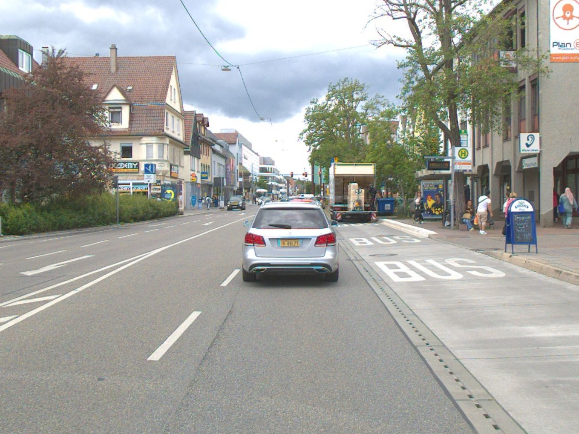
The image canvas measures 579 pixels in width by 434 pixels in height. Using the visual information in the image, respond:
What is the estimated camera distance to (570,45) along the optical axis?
2881cm

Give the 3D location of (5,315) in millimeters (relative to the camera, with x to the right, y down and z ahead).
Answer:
(-3662, 1210, 8933)

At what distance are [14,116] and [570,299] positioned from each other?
3086 centimetres

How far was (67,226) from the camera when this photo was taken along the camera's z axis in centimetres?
3472

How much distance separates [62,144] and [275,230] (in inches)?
932

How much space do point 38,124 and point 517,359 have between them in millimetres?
30191

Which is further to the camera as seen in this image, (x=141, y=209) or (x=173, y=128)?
(x=173, y=128)

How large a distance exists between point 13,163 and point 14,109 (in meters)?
2.98

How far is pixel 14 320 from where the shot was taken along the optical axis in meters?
8.75

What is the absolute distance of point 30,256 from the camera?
19436mm

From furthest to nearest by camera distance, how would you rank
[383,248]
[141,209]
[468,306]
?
[141,209] → [383,248] → [468,306]

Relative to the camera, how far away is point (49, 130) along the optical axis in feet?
104

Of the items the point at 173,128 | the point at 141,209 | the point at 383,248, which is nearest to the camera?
the point at 383,248

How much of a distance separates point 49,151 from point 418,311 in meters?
26.9

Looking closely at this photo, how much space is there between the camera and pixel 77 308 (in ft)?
31.6

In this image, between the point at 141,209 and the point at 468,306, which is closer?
the point at 468,306

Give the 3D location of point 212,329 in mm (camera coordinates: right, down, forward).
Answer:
(-915, 1274, 8183)

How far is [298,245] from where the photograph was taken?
11984 mm

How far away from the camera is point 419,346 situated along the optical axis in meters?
7.25

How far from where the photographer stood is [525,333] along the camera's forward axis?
776cm

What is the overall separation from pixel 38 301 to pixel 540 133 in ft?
78.9

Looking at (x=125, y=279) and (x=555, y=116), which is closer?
(x=125, y=279)

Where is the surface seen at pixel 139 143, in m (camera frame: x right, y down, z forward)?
(-14.29, -6.64, 65.38)
